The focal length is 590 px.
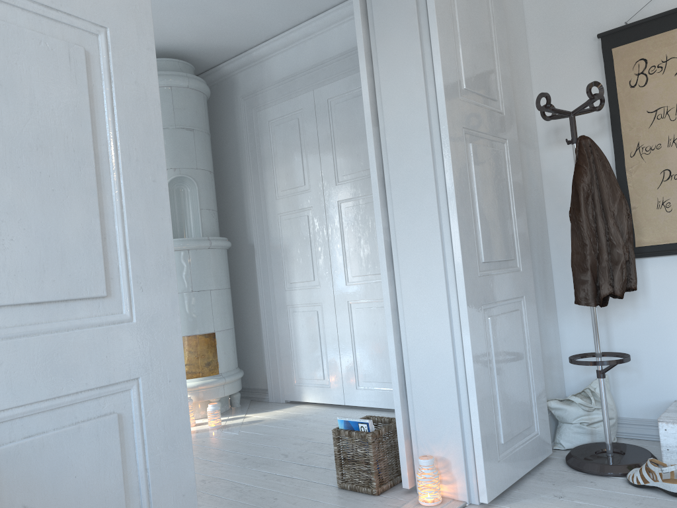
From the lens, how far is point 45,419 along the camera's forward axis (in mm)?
1017

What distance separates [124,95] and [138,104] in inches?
1.4

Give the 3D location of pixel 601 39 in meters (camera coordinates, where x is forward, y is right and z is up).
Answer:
(2.93, 1.31, 1.12)

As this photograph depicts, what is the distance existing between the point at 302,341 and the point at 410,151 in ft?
7.89

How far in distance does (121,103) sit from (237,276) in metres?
3.85

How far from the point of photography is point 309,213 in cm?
438

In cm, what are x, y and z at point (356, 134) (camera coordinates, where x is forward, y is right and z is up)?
(406, 12, 90)

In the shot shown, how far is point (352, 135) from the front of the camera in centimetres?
408

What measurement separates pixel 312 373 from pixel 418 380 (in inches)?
83.1

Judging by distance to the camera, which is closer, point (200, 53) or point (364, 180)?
point (364, 180)

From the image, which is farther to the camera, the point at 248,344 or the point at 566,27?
the point at 248,344

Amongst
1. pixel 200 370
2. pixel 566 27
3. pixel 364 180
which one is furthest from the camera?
pixel 200 370

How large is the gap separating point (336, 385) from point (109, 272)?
327 centimetres

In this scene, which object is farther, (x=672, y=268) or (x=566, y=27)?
(x=566, y=27)

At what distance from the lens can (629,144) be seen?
287 centimetres

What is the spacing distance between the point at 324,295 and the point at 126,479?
319cm

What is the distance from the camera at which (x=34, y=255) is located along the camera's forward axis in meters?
1.02

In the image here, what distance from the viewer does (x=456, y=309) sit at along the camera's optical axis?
7.57 feet

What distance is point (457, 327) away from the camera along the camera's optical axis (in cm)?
231

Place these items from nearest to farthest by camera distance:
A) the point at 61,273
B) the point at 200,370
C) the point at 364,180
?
1. the point at 61,273
2. the point at 364,180
3. the point at 200,370

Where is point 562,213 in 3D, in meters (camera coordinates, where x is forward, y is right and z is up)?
(3.13, 1.19, 0.27)

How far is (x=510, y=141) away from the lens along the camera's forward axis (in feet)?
8.88

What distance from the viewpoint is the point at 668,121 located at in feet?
9.03
